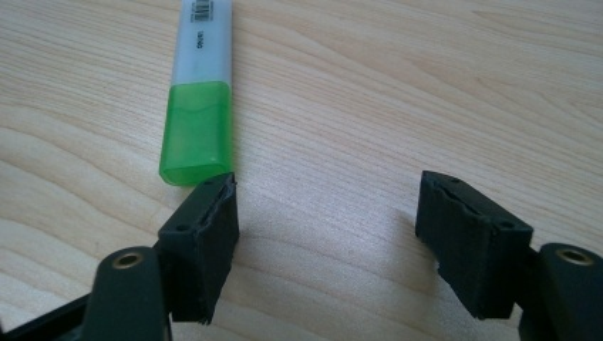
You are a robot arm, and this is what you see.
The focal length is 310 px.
The Euclidean distance from the surface at (161, 162) to the highlighter seen at (198, 93) measures 32 mm.
The Euclidean distance from the surface at (394, 243) to the surface at (330, 124) measures 56 mm.
The Euclidean distance from the surface at (364, 202) to the surface at (371, 280) measures 28 mm.
The Euclidean distance from the surface at (124, 108) to the surface at (202, 203) measures 93 mm.
From the lens, the highlighter seen at (198, 93) is about 120 mm away.
The distance from the camera to the surface at (330, 124) exceeds that to the surface at (371, 280) by 33 mm.
Looking through the camera, the surface at (161, 162) is about 106 mm away.
